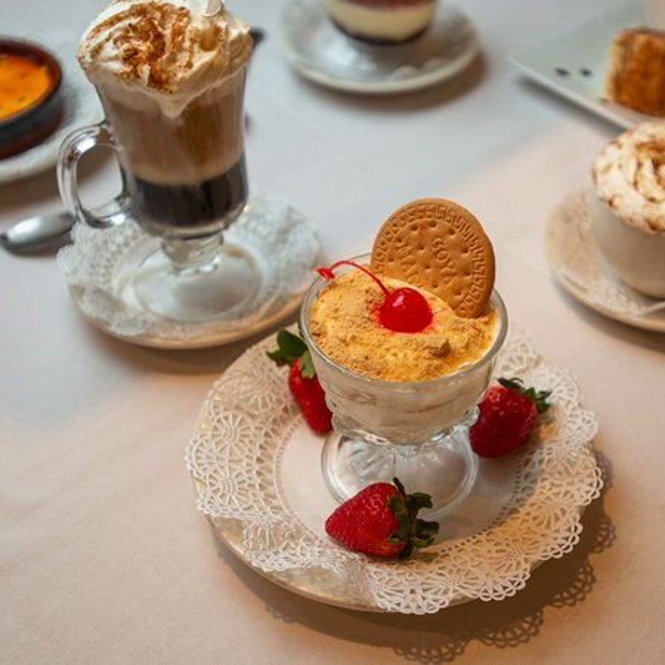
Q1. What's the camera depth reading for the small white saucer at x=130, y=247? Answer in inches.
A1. In this image, the depth of the small white saucer at x=130, y=247 is roughly 35.1 inches.

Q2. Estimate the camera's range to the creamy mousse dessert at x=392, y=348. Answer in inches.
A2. The creamy mousse dessert at x=392, y=348 has a depth from the camera of 26.7 inches.

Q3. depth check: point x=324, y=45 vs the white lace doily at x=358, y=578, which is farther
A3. When point x=324, y=45 and the white lace doily at x=358, y=578 are compared by camera distance, the farther is point x=324, y=45.

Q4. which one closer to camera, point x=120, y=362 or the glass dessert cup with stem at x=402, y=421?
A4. Between point x=120, y=362 and the glass dessert cup with stem at x=402, y=421, the one closer to the camera is the glass dessert cup with stem at x=402, y=421.

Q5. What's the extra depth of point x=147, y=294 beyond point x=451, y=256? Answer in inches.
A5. The extra depth of point x=147, y=294 over point x=451, y=256 is 6.2 inches.

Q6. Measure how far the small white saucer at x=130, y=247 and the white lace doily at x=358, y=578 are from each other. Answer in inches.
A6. The estimated distance from the white lace doily at x=358, y=578 to the small white saucer at x=130, y=247 is 12.2 inches.

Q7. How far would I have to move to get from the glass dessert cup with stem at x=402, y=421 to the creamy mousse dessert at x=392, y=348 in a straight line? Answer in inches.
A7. The vector from the glass dessert cup with stem at x=402, y=421 to the creamy mousse dessert at x=392, y=348 has a length of 1.5 inches.

